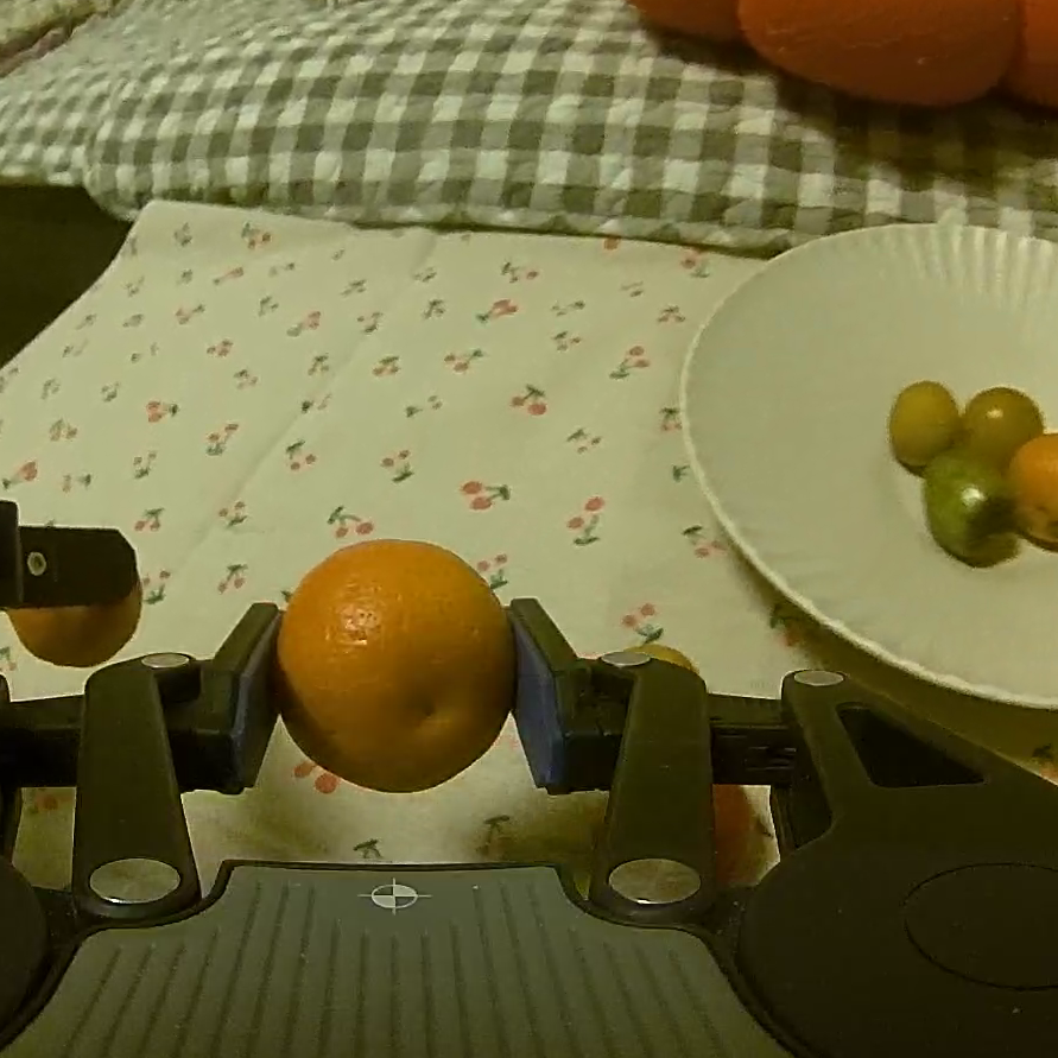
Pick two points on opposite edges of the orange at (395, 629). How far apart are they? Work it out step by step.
True size ≈ 3.6 cm
Endpoints: (395, 540), (395, 791)
Size in pixels = 791 - 540 = 251 px
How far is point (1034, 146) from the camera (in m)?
0.319
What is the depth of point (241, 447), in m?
0.345
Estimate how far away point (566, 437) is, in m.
0.309
